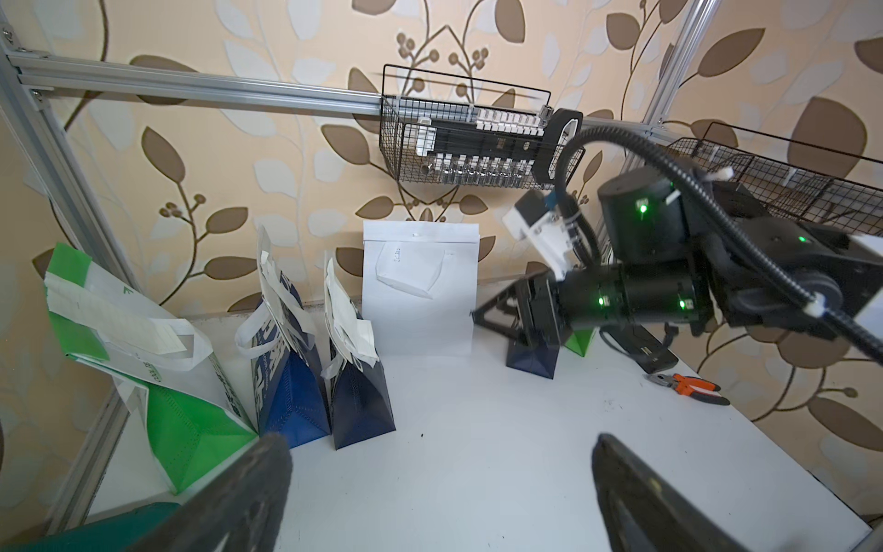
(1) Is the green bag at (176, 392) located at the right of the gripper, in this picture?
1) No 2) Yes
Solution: 1) No
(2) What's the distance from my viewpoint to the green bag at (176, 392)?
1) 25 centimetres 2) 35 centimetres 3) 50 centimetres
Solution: 2) 35 centimetres
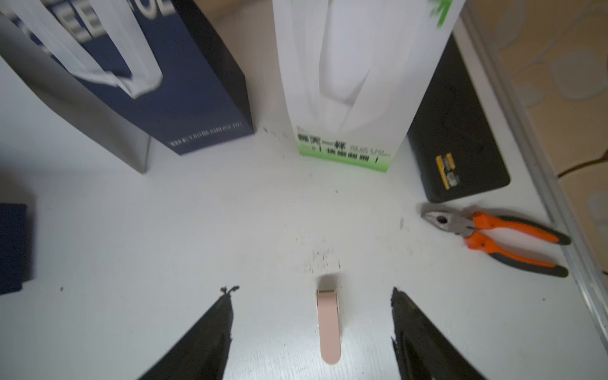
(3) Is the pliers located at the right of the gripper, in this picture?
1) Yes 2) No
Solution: 1) Yes
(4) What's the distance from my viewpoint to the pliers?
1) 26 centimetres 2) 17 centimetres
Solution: 1) 26 centimetres
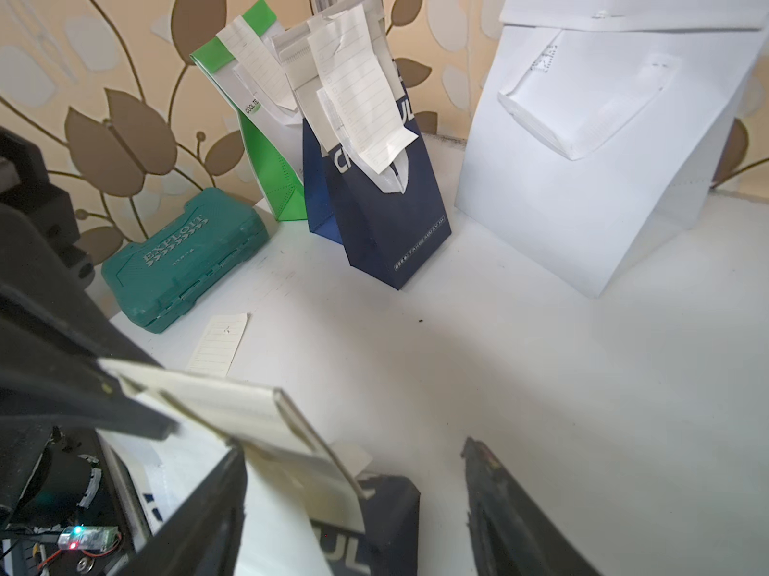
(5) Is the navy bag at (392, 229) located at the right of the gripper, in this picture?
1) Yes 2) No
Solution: 1) Yes
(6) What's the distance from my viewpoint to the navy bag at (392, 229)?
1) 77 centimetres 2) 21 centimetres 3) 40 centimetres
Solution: 3) 40 centimetres
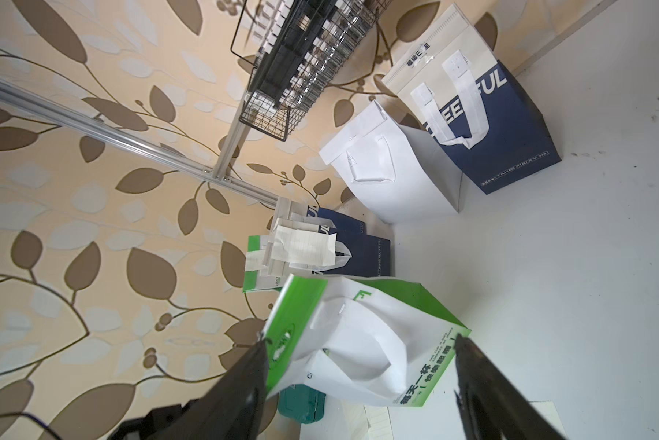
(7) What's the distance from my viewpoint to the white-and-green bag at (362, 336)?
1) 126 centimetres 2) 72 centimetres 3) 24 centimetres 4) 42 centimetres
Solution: 3) 24 centimetres
